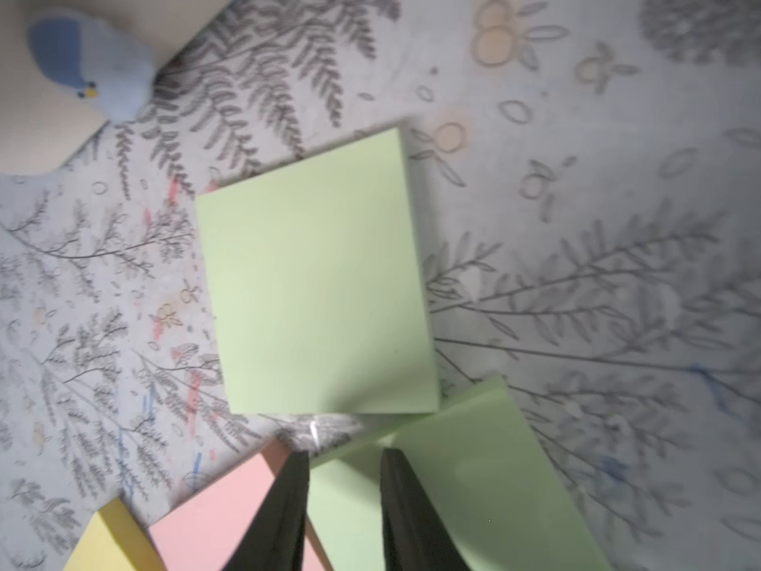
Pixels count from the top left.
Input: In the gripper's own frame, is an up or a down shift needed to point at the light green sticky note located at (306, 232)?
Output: Up.
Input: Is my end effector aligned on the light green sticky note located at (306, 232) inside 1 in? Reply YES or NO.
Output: NO
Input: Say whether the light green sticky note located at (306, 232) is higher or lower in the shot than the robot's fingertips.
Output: Higher.
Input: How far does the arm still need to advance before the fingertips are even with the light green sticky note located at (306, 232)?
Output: Roughly 37 mm.
